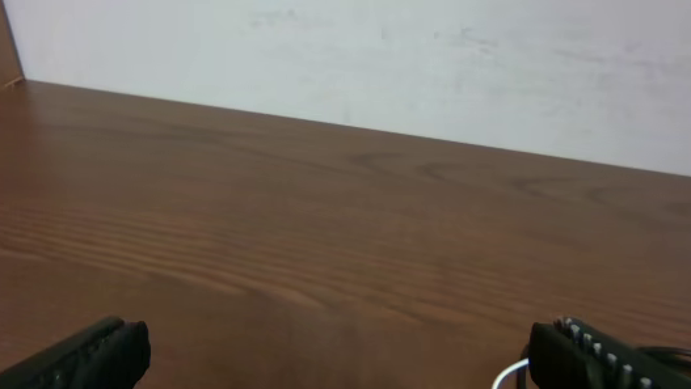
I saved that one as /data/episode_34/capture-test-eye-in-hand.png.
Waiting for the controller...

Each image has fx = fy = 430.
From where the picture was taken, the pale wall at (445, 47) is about 55.4 cm away.
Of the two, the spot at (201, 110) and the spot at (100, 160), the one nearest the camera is the spot at (100, 160).
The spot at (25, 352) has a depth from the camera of 26.3 cm.
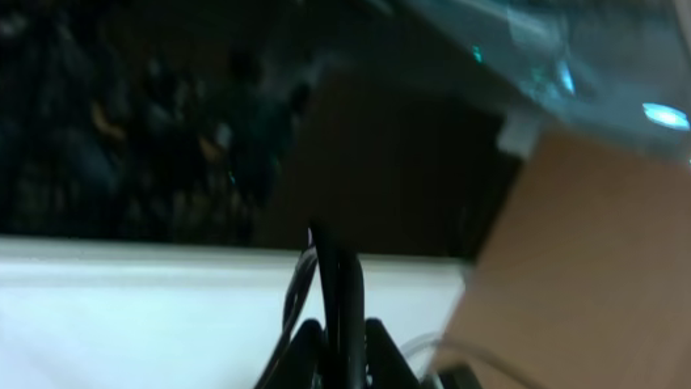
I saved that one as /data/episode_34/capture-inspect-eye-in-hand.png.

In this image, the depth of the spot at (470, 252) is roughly 105.4 cm.
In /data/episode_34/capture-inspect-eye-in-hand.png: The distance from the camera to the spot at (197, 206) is 57.4 cm.
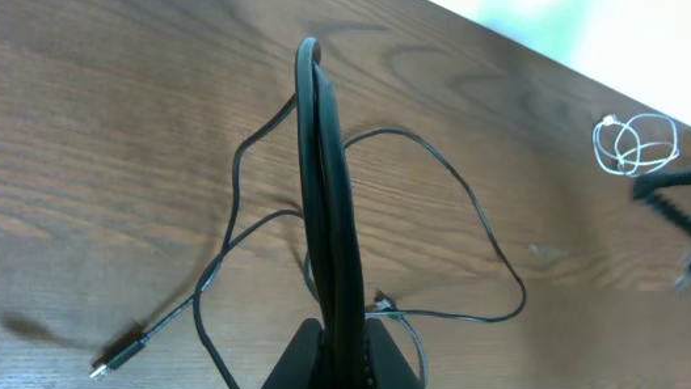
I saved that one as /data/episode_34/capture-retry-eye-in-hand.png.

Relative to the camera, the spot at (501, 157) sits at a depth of 58.7 cm.
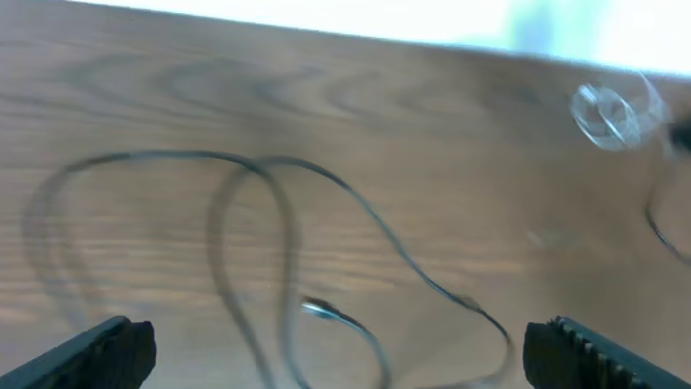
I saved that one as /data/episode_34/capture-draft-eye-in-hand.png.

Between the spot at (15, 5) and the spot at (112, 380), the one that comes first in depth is the spot at (112, 380).
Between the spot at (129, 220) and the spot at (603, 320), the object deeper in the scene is the spot at (603, 320).
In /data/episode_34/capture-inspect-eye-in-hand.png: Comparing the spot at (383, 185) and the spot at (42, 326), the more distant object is the spot at (383, 185).
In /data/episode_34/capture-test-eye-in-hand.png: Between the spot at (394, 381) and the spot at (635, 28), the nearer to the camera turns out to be the spot at (394, 381).
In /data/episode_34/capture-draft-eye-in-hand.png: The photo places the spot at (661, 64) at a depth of 79.5 cm.
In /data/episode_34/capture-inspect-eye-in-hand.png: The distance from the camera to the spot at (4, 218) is 43.7 cm.
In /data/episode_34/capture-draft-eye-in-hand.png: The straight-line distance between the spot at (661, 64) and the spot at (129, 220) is 93.3 cm.
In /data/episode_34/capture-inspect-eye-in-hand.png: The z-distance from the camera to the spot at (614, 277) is 83.2 cm.
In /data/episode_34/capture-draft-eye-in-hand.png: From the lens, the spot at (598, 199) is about 64.2 cm away.
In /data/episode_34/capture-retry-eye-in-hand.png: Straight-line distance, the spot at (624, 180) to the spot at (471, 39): 39.5 cm.
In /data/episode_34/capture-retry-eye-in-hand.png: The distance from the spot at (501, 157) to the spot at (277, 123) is 32.6 cm.
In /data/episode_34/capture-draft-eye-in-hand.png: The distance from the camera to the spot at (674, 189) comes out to 71.0 cm.
